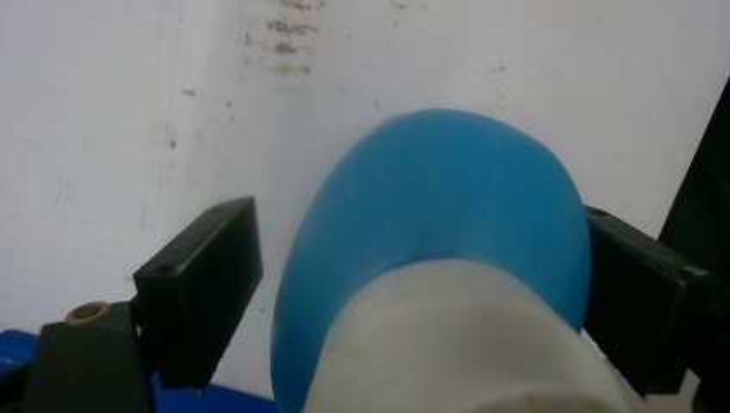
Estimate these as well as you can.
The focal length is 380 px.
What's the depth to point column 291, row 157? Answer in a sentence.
It's 21.8 cm away.
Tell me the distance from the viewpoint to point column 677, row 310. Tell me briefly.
Estimated at 6.6 cm.
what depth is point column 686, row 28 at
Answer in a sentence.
It's about 19.7 cm away.
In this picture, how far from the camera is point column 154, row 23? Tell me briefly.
Estimated at 20.6 cm.
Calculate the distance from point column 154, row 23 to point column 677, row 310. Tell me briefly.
Estimated: 25.3 cm.
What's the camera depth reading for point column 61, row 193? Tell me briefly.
Somewhere near 22.8 cm.
